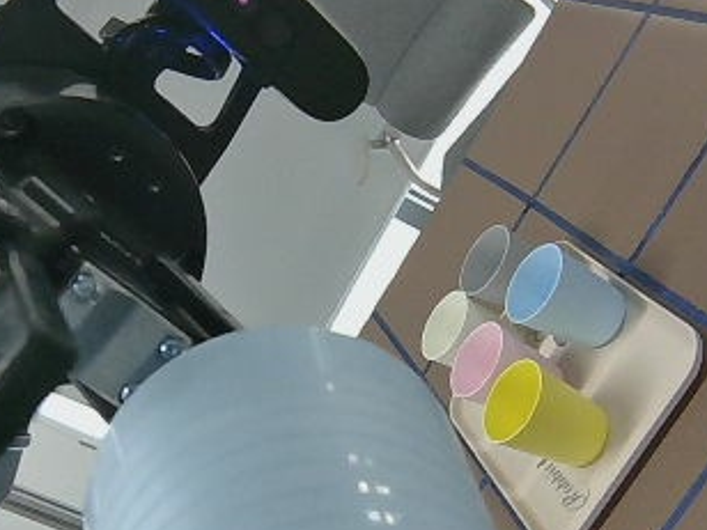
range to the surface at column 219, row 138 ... 31 cm
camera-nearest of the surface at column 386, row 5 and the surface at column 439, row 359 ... The surface at column 439, row 359
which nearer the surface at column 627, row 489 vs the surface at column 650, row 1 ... The surface at column 627, row 489
